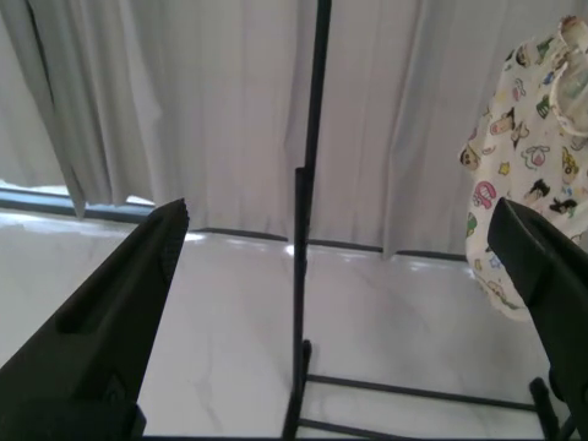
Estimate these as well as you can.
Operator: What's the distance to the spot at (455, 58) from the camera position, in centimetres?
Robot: 132.0 cm.
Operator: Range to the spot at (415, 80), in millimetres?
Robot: 1355 mm.
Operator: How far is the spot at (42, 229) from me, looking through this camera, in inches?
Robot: 69.0 in.
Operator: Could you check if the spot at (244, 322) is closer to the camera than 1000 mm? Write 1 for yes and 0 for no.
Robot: 0
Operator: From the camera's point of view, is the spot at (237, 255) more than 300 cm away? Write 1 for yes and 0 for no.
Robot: 0
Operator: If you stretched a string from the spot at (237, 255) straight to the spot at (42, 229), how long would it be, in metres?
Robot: 0.864 m.
